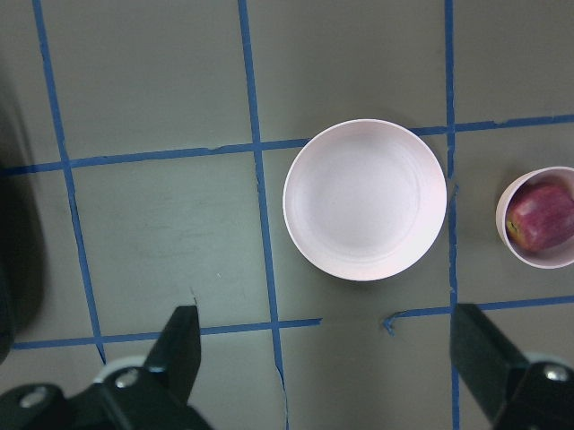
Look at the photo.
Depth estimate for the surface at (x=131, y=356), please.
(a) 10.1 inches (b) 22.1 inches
(b)
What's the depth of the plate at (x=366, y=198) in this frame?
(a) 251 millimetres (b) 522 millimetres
(b)
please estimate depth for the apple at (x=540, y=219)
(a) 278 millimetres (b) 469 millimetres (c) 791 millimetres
(b)
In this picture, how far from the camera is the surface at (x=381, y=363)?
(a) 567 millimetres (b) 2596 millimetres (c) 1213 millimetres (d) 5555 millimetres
(a)
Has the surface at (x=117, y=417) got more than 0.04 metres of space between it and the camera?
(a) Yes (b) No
(a)
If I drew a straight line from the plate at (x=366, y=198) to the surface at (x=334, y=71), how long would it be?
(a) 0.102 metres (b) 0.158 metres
(b)
